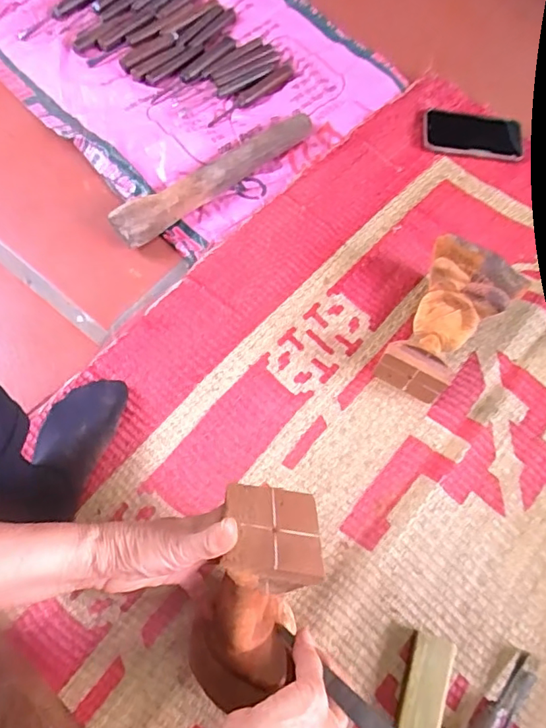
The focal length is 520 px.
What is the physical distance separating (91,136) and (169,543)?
61.5 cm

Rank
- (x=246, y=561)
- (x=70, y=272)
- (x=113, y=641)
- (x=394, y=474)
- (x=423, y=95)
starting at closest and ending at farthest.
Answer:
(x=246, y=561) < (x=113, y=641) < (x=394, y=474) < (x=70, y=272) < (x=423, y=95)

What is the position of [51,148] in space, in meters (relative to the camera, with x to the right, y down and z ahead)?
(-0.320, -0.311, 0.756)

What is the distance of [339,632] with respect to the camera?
1.744 ft

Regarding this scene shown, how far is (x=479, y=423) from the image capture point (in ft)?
2.03

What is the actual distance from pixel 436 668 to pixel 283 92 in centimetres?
78.0

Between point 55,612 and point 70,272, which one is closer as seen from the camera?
point 55,612

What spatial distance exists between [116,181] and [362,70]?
0.42m

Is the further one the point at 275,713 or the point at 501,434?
the point at 501,434

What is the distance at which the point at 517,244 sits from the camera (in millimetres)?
707

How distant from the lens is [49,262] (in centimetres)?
70.8

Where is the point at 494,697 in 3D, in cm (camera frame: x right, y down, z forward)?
(21.5, 32.3, 50.8)

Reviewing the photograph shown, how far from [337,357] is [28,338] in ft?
1.28

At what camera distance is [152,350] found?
25.48 inches

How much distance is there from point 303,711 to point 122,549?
17.8 centimetres

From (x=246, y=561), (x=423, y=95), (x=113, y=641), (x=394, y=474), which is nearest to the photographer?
(x=246, y=561)

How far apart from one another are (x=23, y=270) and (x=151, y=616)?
458mm

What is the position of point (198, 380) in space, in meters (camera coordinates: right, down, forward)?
(-0.091, 0.020, 0.637)

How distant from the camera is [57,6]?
33.46 inches

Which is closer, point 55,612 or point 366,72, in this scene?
point 55,612

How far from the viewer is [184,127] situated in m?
0.77

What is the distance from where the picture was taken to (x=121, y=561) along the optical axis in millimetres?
374

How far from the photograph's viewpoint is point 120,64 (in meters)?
0.81
